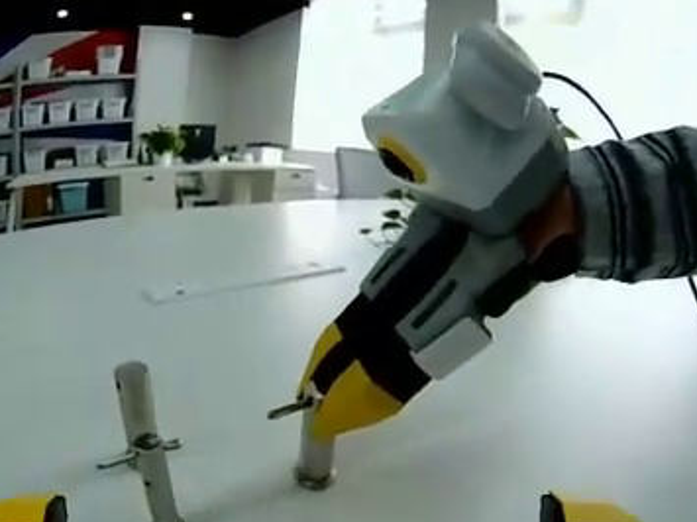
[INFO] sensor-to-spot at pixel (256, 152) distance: 375.1 cm
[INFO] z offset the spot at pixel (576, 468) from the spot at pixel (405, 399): 5.9 cm
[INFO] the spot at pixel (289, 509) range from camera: 19.1 cm
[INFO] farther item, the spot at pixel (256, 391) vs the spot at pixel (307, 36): The spot at pixel (307, 36)
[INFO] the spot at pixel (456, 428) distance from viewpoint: 28.0 cm
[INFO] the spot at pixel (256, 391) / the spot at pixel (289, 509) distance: 11.7 cm
